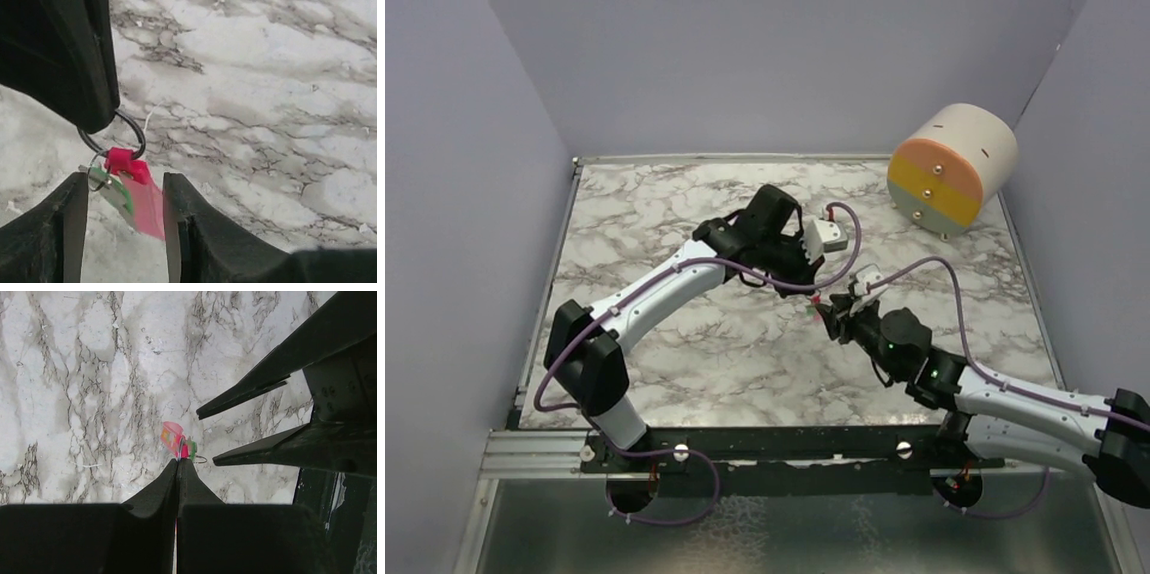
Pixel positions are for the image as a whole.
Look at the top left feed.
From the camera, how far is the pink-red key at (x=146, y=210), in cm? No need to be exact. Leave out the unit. 21
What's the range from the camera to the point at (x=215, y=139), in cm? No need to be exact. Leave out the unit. 35
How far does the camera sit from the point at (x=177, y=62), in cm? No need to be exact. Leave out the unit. 39
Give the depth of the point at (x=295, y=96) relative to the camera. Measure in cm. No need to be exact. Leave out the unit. 38
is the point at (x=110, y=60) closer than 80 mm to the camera no
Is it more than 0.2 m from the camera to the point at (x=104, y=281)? yes
